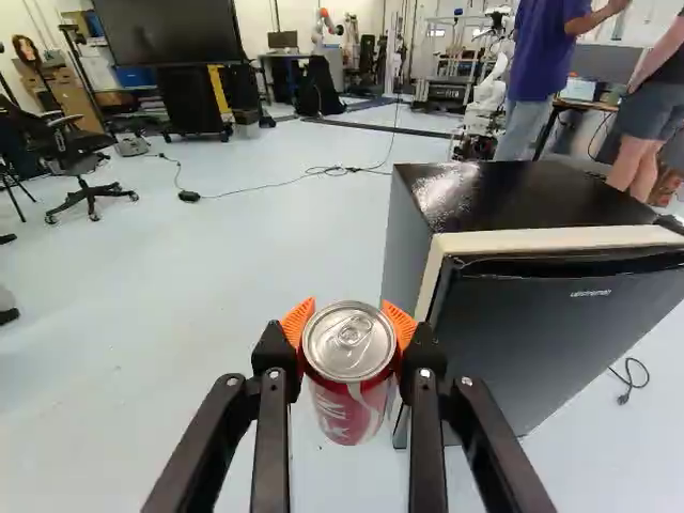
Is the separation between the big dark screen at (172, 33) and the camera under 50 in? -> no
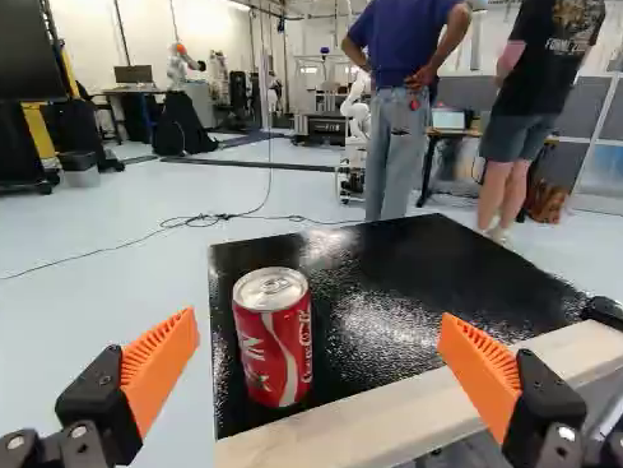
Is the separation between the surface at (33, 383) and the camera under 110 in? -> yes
